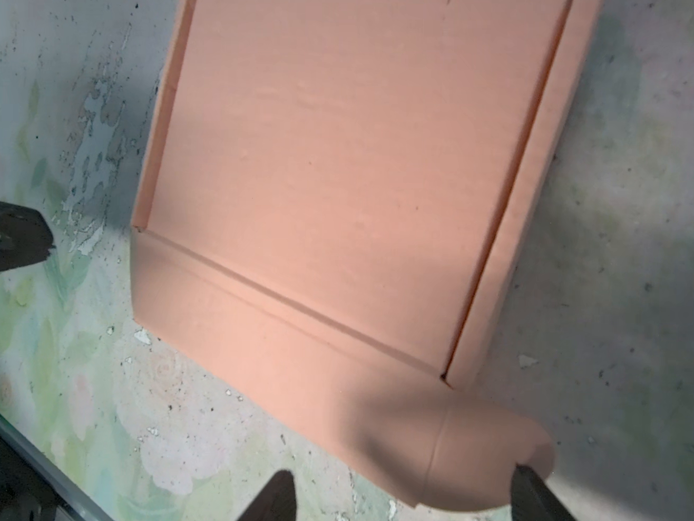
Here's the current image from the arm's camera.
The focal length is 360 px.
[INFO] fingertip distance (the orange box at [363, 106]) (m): 0.10
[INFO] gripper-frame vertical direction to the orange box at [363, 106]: up
